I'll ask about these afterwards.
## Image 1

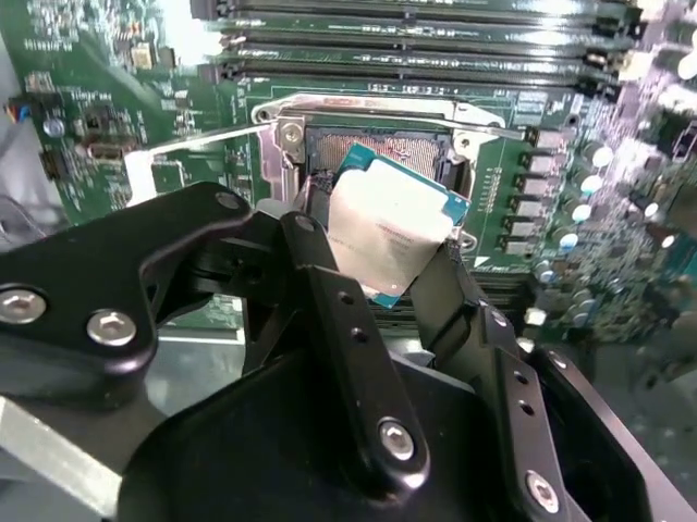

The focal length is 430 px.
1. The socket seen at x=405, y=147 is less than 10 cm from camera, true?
no
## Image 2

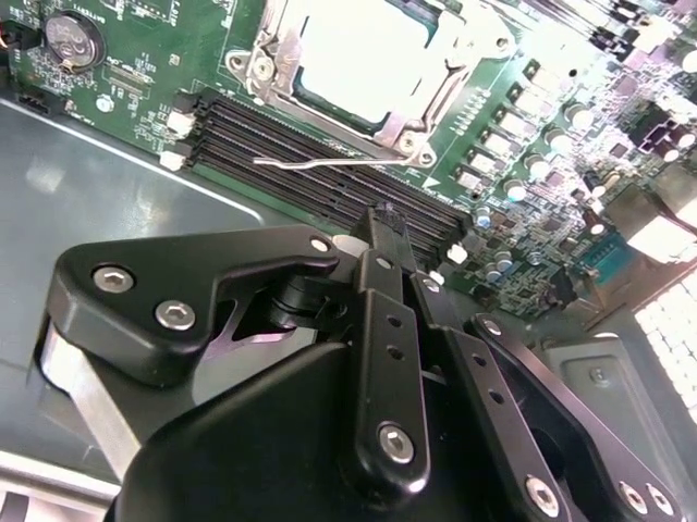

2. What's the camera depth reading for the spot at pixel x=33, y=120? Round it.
20 cm
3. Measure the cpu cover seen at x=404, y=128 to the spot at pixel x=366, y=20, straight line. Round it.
5 cm
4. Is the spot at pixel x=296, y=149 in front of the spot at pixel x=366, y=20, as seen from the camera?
no
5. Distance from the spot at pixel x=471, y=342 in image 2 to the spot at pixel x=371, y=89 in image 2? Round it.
12 cm
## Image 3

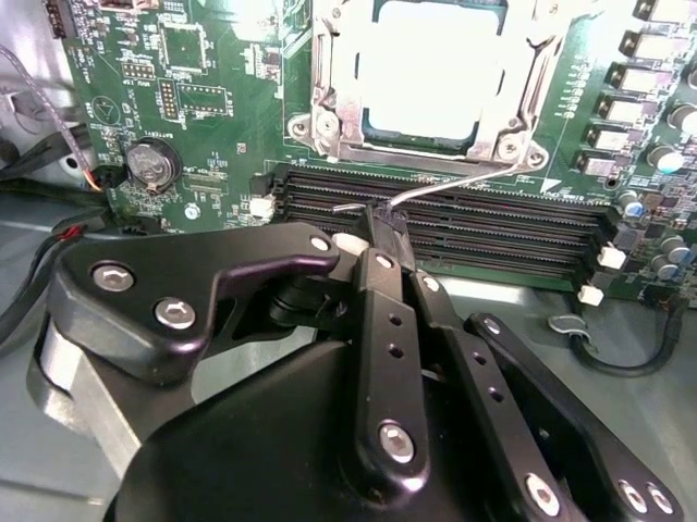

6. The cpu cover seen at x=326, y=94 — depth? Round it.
16 cm
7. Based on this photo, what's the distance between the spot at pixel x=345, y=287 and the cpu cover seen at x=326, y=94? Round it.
8 cm
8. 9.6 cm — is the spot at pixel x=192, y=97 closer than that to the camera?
no
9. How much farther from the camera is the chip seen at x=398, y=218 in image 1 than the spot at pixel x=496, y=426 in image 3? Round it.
7 cm
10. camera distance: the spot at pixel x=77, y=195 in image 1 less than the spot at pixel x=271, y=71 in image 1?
no
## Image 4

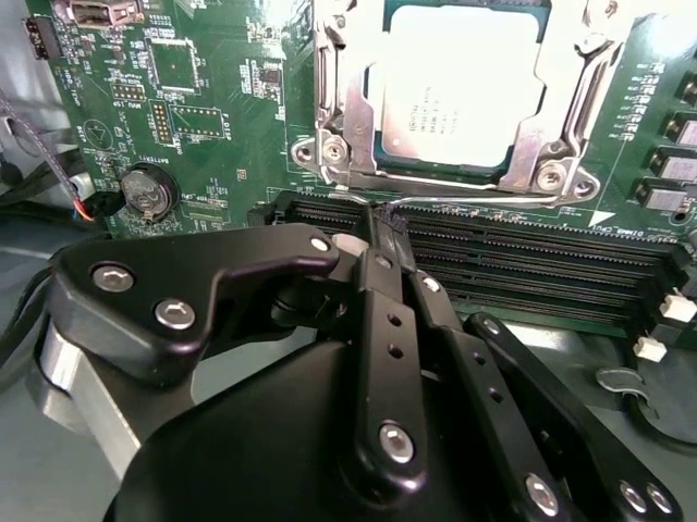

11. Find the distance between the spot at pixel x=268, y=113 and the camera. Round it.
15 cm
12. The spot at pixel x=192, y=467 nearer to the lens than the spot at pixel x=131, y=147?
yes
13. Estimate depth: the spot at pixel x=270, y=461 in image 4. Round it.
6 cm
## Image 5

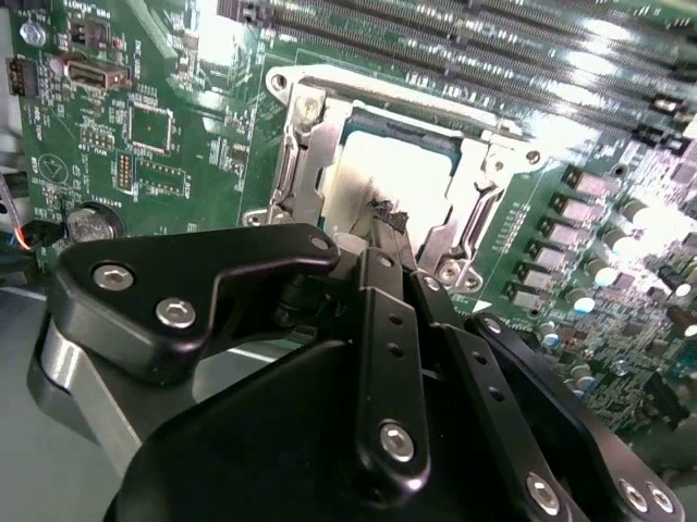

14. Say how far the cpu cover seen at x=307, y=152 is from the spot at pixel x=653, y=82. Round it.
12 cm
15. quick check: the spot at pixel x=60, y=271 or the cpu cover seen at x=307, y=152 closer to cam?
the spot at pixel x=60, y=271
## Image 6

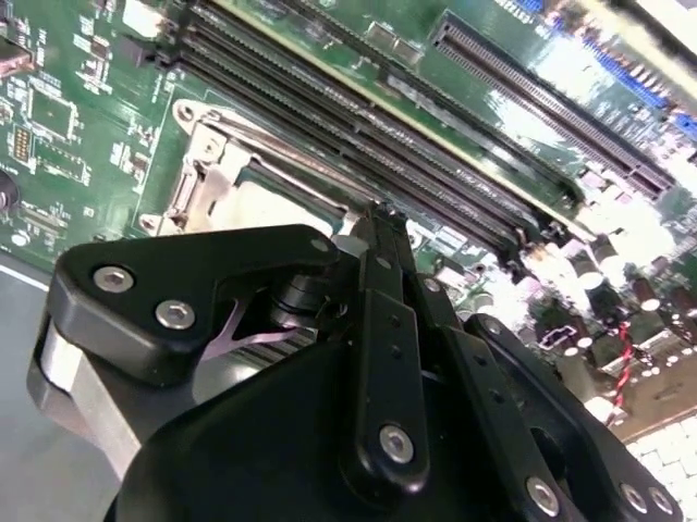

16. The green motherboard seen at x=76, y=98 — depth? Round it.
15 cm
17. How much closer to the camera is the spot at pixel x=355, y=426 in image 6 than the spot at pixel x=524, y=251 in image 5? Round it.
11 cm
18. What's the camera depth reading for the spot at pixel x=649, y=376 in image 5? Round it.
20 cm
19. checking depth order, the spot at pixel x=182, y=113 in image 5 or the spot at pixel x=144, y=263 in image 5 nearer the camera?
the spot at pixel x=144, y=263 in image 5
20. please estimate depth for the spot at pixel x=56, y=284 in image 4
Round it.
7 cm
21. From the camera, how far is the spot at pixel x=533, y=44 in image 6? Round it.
12 cm
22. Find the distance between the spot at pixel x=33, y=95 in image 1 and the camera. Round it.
17 cm
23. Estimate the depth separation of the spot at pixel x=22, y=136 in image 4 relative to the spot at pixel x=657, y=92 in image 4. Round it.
7 cm
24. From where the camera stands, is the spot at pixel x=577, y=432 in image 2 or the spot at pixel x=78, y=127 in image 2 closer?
the spot at pixel x=577, y=432 in image 2
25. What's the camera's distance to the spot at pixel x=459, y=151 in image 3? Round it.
17 cm
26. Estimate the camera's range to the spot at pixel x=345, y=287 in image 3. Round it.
11 cm
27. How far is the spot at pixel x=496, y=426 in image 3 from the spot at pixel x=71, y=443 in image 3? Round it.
13 cm
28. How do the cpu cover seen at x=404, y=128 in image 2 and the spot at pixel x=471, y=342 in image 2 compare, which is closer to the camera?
the spot at pixel x=471, y=342 in image 2
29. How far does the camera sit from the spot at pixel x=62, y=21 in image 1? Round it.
16 cm
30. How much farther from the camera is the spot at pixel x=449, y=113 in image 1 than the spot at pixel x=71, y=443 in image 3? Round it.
4 cm
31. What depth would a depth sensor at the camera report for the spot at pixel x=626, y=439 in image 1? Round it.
9 cm
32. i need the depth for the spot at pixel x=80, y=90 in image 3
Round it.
18 cm
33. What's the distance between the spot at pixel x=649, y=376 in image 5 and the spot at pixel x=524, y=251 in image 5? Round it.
9 cm
